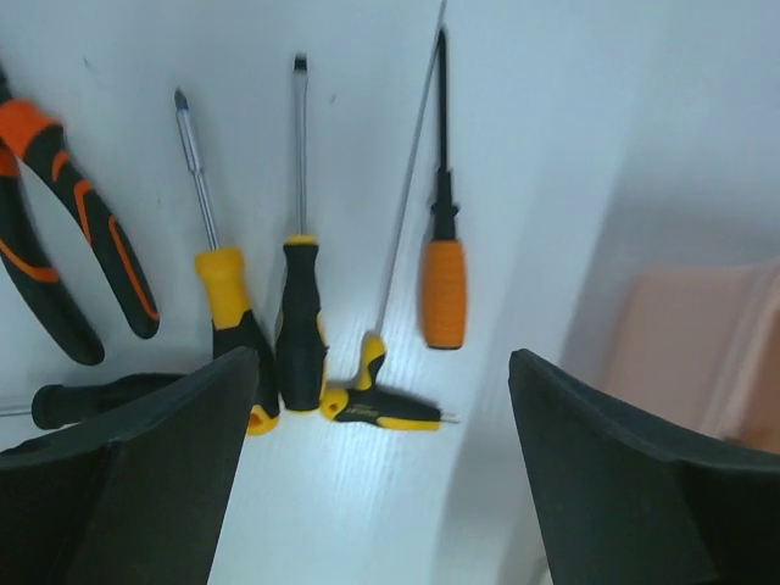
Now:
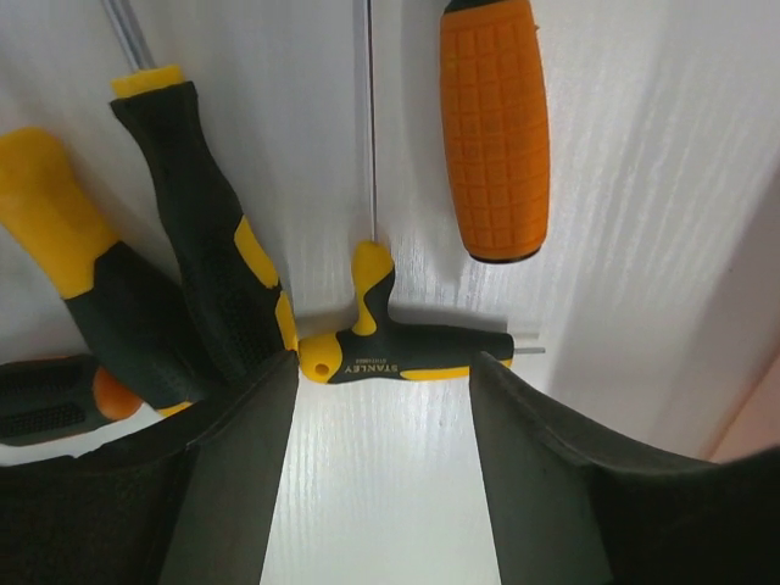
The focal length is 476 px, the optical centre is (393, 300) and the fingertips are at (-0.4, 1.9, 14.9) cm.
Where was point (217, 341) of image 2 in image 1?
[290, 369]
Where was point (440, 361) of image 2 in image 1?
[401, 414]
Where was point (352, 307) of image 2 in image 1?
[354, 378]
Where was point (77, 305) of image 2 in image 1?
[221, 334]
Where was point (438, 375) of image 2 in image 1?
[397, 425]
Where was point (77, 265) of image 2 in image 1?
[235, 311]
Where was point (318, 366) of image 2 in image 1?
[332, 405]
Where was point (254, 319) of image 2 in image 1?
[315, 360]
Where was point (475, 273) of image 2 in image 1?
[424, 369]
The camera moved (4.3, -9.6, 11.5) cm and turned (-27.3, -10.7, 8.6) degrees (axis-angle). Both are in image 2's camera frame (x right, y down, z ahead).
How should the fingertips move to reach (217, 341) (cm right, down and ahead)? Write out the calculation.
Match in image 1: (290, 369)
Lens distortion: small
With the camera's turn undone = (290, 369) rotated by (27.3, 10.7, -8.6) degrees = (374, 145)
Disparity in y = 145 - 341 = -196 px
Pixels from centre = 145 - 300 = -155 px
Depth = (focal length * move down - pixels from centre * move ahead) / disparity = (476 * (-9.6) - (-155) * 11.5) / (-196) = (-4569.6 - (-1782.5)) / (-196) = -2787.1 / (-196) = 14.2 cm
Right of the camera = (x - centre x) * depth / focal length = (217 - 393) * 14.2 / 476 = -5.3 cm
Down from the camera = (y - centre y) * depth / focal length = (341 - 300) * 14.2 / 476 = 1.2 cm
From the fingertips = (right, down, depth) - fingertips = (-5.3, 1.2, 14.2) - (-0.4, 1.9, 14.9) = (-4.9, -0.7, -0.7) cm
If I closed now, would that point be between the fingertips? maybe
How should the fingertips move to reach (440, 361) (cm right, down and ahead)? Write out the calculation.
Match in image 1: (401, 414)
Lens distortion: small
With the camera's turn undone = (401, 414) rotated by (27.3, 10.7, -8.6) degrees = (493, 173)
Disparity in y = 173 - 361 = -188 px
Pixels from centre = 173 - 300 = -127 px
Depth = (focal length * move down - pixels from centre * move ahead) / disparity = (476 * (-9.6) - (-127) * 11.5) / (-188) = (-4569.6 - (-1460.5)) / (-188) = -3109.1 / (-188) = 16.5 cm
Right of the camera = (x - centre x) * depth / focal length = (440 - 393) * 16.5 / 476 = 1.6 cm
Down from the camera = (y - centre y) * depth / focal length = (361 - 300) * 16.5 / 476 = 2.1 cm
From the fingertips = (right, down, depth) - fingertips = (1.6, 2.1, 16.5) - (-0.4, 1.9, 14.9) = (2.0, 0.2, 1.6) cm
If I closed now, would that point be between the fingertips? maybe
